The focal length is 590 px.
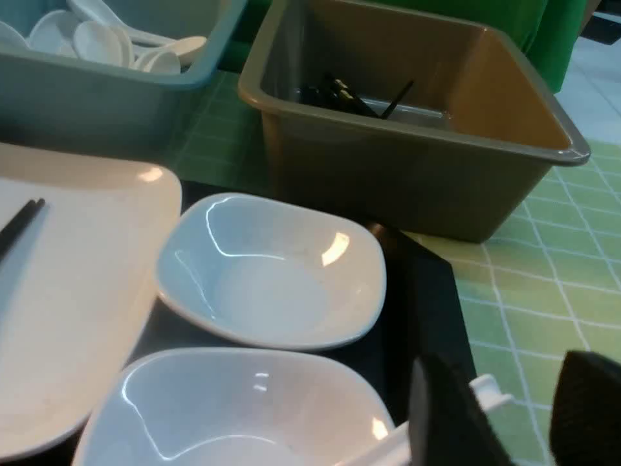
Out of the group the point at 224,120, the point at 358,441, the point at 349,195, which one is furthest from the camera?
the point at 224,120

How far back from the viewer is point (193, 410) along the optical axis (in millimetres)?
267

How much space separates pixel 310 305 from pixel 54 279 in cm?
14.6

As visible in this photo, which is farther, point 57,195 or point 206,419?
point 57,195

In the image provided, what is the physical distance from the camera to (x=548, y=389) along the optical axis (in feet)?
1.073

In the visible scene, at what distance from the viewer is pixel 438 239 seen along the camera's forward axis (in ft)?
1.434

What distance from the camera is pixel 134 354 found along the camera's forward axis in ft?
0.943

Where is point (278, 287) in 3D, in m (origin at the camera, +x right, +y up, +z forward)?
(-0.019, -0.033, 0.355)

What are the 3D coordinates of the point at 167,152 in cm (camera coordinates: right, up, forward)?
(-10.8, 6.1, 44.3)

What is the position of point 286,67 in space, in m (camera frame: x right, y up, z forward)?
(-0.023, 0.158, 0.563)

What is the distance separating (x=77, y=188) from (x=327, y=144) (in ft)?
0.570

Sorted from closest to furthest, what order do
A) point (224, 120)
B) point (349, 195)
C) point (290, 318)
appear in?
point (290, 318) → point (349, 195) → point (224, 120)

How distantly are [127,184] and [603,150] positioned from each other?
48.6 centimetres

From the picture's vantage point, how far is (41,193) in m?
0.389

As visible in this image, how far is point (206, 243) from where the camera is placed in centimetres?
35.6

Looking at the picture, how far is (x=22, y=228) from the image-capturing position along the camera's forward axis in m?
0.356

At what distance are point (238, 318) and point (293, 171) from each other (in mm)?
122

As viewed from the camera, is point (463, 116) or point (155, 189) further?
point (463, 116)

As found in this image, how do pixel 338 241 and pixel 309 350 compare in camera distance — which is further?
pixel 338 241

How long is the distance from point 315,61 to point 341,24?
45 mm

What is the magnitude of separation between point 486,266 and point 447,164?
0.085m

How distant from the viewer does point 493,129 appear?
52.4 centimetres

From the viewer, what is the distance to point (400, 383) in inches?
11.75
